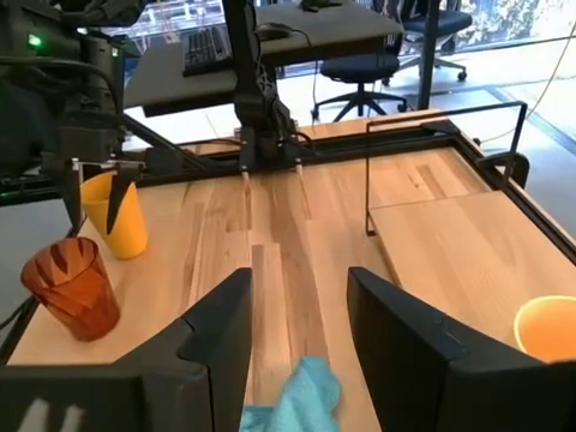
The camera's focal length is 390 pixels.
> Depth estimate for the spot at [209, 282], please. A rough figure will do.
57cm.
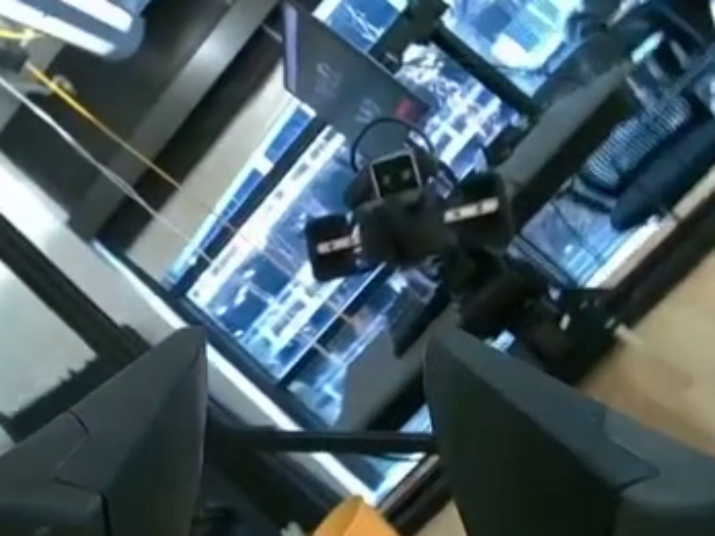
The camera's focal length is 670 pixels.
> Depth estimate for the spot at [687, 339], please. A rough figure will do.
66cm.
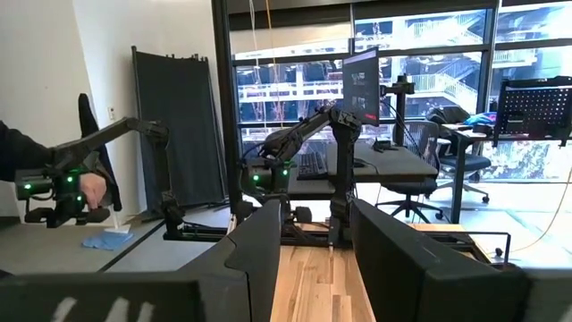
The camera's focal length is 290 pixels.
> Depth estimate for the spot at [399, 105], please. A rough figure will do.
174cm.
